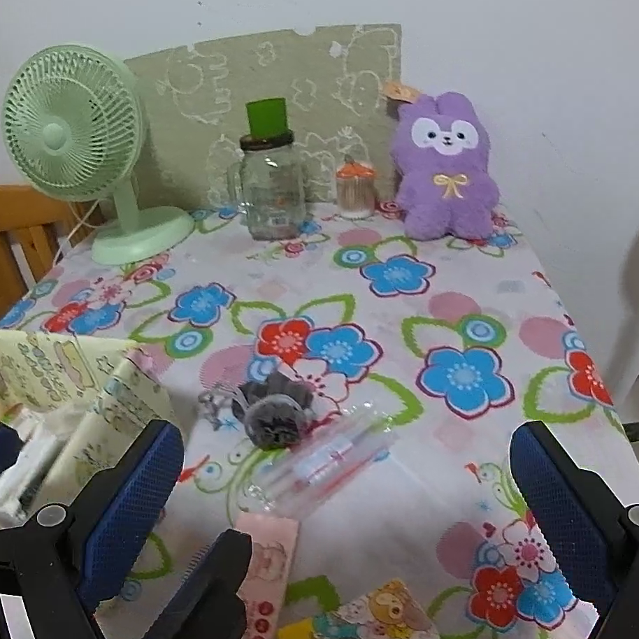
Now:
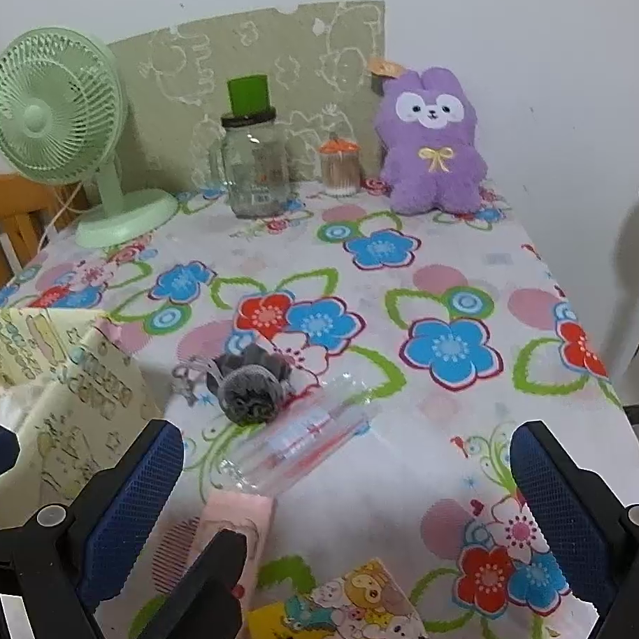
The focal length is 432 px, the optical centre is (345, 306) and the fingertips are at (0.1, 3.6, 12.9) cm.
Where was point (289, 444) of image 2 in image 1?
[313, 470]
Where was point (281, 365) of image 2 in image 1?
[304, 393]
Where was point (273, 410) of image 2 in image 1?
[298, 436]
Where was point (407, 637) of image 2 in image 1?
out of view
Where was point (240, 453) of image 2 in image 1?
[266, 478]
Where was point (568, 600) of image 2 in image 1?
[571, 614]
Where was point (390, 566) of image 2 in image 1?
[410, 584]
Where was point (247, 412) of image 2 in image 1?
[273, 439]
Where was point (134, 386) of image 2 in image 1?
[163, 414]
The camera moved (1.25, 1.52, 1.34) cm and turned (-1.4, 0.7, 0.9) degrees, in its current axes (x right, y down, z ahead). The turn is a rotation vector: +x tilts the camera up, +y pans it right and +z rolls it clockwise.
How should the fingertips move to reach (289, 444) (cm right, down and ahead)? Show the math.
Same point in image 1: (313, 470)
Lens distortion: too large to triangulate
Depth ≈ 24.6 cm
Right of the camera ≈ -3.3 cm
Down from the camera ≈ 8.2 cm
From the fingertips = (right, down, depth) - fingertips = (-3.3, 8.2, 24.6) - (0.1, 3.6, 12.9) = (-3.4, 4.6, 11.7) cm
Between the fingers? no
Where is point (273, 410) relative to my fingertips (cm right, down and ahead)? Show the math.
Same point in image 1: (298, 436)
Lens distortion: small
Corrected for the turn = (298, 436) rotated by (1.4, -0.7, -0.9) degrees = (295, 425)
Parallax in x = 295 - 273 = 22 px
Pixels from centre = 295 - 345 = -50 px
Depth = (focal length × move right - pixels from centre × move ahead) / parallax = (432 × 1.25 - (-50) × 1.34) / 22 = (540 - (-67)) / 22 = 607 / 22 = 27.6 cm
Right of the camera ≈ -4.7 cm
Down from the camera ≈ 6.8 cm
From the fingertips = (right, down, depth) - fingertips = (-4.7, 6.8, 27.6) - (0.1, 3.6, 12.9) = (-4.8, 3.2, 14.7) cm
Between the fingers? no
